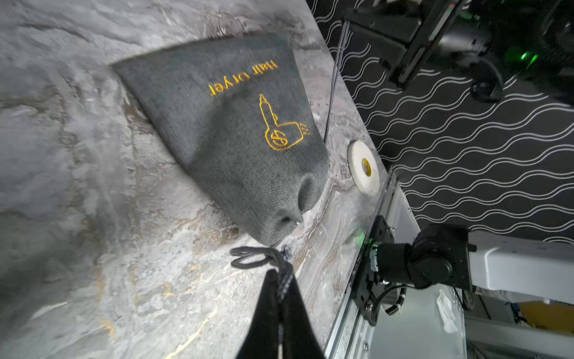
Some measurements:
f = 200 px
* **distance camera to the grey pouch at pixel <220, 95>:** 21.7 centimetres.
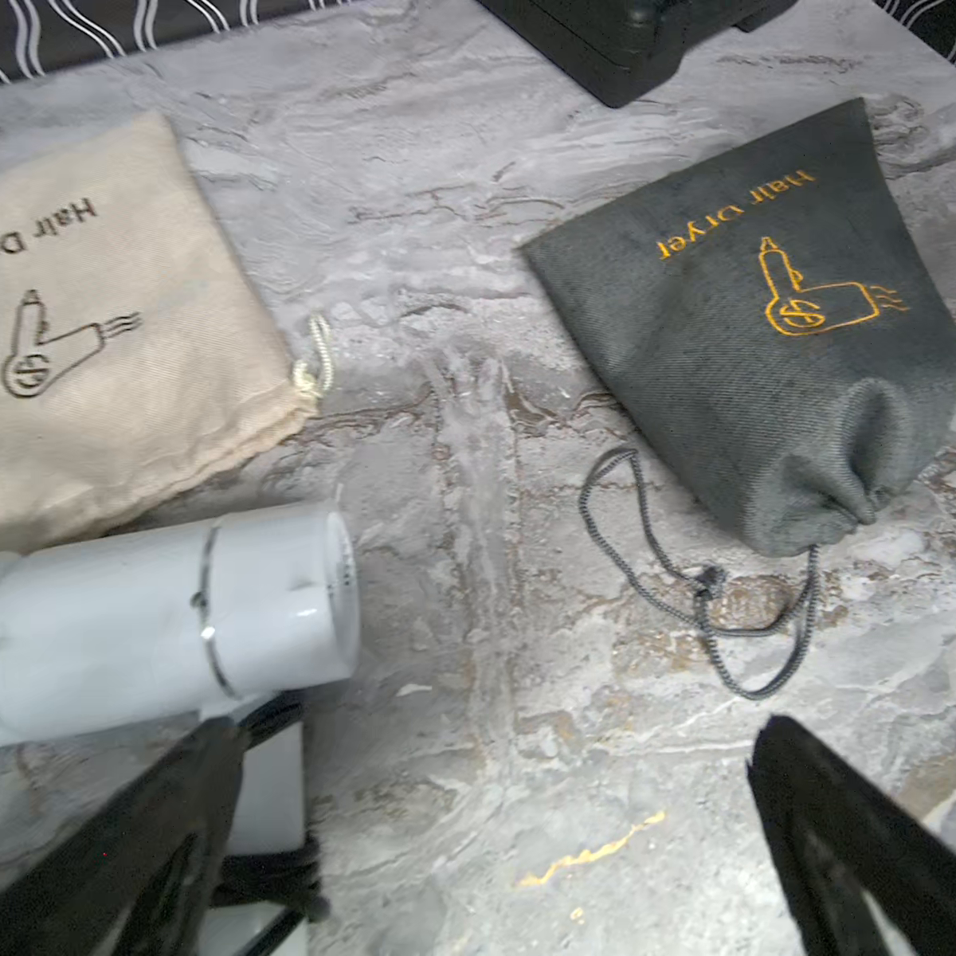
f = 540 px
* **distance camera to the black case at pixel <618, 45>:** 36.4 centimetres.
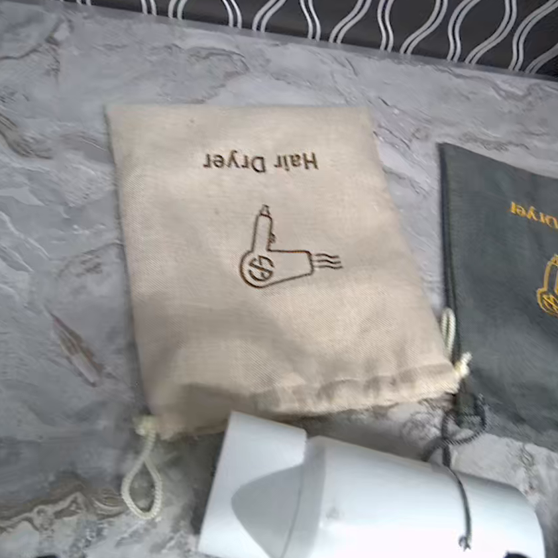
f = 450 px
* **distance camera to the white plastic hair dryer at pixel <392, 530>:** 19.9 centimetres.
